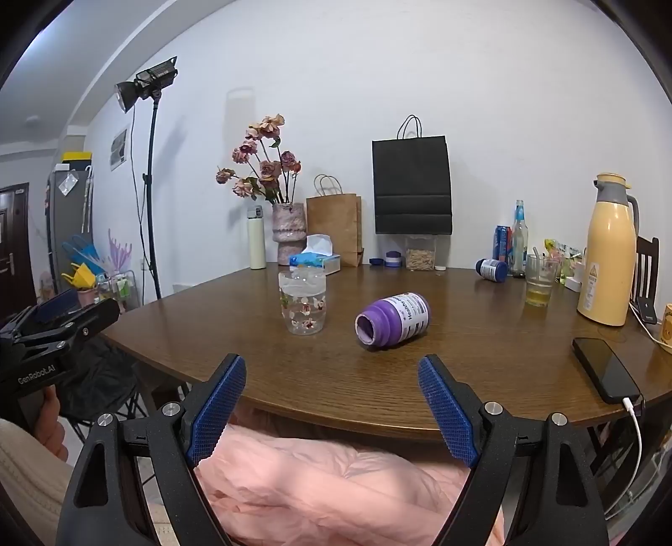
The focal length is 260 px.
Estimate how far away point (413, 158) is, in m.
0.709
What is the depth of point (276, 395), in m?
0.242
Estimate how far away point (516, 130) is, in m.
0.643
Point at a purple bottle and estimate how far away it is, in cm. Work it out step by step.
Location: (395, 319)
Endpoints: (386, 298), (398, 342)
Size in the image = √((398 − 386)² + (342 − 298)²) = 46 px
Real size ≈ 6.0 cm
Depth = focal length × real size ÷ size in the image = 260 × 6.0 ÷ 46 = 33.9 cm
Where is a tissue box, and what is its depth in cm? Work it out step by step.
Location: (306, 258)
Endpoints: (289, 261), (340, 265)
Size in the image = √((340 − 289)² + (265 − 261)²) = 51 px
Real size ≈ 16.1 cm
Depth = focal length × real size ÷ size in the image = 260 × 16.1 ÷ 51 = 82.1 cm
